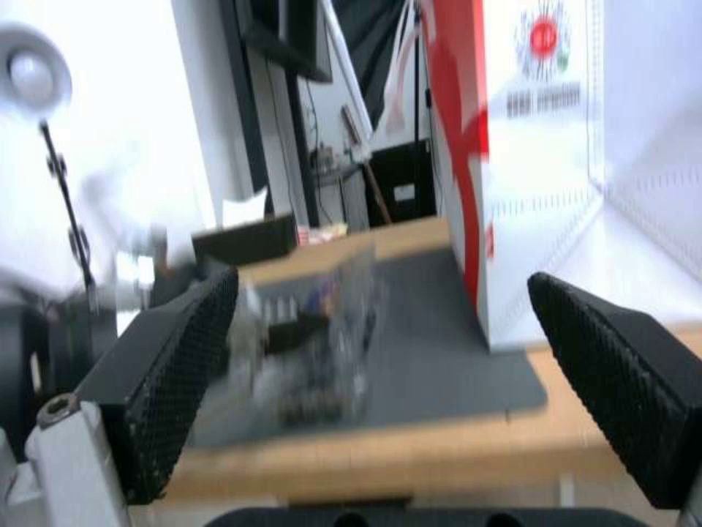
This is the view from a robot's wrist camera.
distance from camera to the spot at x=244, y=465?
approximately 27.2 centimetres
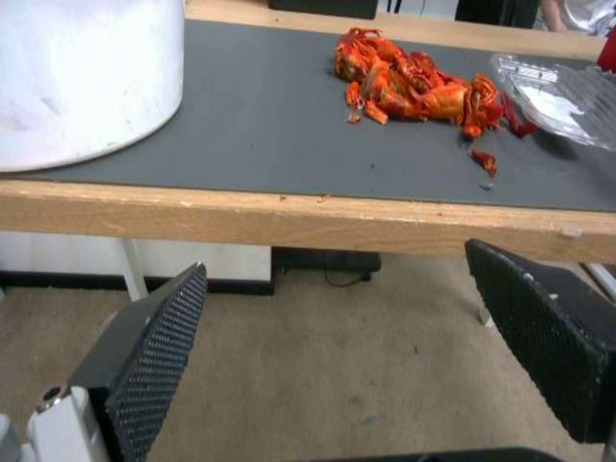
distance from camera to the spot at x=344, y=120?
approximately 28.4 centimetres
